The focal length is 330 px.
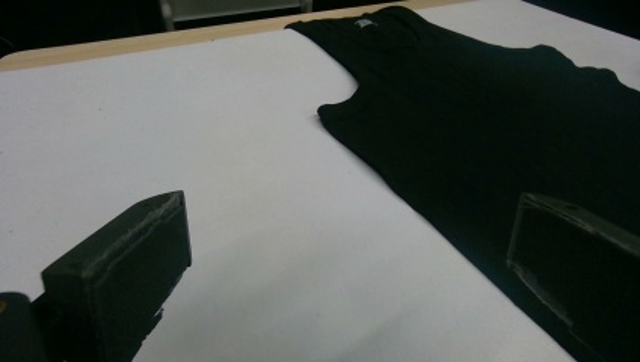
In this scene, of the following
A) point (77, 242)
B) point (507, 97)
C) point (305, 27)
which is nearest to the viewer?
point (77, 242)

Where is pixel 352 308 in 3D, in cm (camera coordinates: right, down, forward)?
(1.6, 6.4, 16.4)

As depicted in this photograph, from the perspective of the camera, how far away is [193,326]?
0.15 meters

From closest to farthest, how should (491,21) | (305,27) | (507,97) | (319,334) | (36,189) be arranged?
(319,334) → (36,189) → (507,97) → (305,27) → (491,21)

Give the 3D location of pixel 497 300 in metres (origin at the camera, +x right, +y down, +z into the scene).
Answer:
(0.095, 0.064, 0.174)

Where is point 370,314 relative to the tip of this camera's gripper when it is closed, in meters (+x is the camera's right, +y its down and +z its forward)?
(0.016, 0.059, 0.050)

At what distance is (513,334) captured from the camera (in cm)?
16.2

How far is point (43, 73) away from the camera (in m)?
0.29

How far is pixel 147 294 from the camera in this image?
0.07 meters

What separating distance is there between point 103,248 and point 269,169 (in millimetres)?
171

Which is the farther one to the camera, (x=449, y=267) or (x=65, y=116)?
(x=65, y=116)

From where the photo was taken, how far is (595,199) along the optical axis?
233 mm

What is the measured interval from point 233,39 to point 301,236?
0.28m

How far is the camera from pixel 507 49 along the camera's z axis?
424 mm

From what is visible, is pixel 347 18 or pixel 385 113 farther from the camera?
pixel 347 18

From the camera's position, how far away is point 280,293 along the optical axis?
16.7 centimetres

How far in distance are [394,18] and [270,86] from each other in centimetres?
26.4

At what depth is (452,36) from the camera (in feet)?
1.44

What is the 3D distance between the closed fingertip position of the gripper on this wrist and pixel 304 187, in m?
0.11

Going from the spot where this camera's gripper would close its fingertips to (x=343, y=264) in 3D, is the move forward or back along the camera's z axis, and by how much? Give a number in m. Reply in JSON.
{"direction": "forward", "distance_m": 0.068}

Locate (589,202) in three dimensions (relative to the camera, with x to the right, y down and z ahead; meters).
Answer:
(0.191, 0.015, 0.231)

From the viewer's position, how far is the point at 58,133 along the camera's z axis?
0.24 m

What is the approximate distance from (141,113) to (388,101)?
212 mm

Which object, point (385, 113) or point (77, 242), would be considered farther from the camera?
point (385, 113)

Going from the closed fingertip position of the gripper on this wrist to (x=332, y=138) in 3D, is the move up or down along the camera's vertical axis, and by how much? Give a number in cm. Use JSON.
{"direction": "up", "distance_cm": 4.2}

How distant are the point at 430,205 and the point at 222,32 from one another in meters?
0.38

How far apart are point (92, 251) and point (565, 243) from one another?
9.7cm
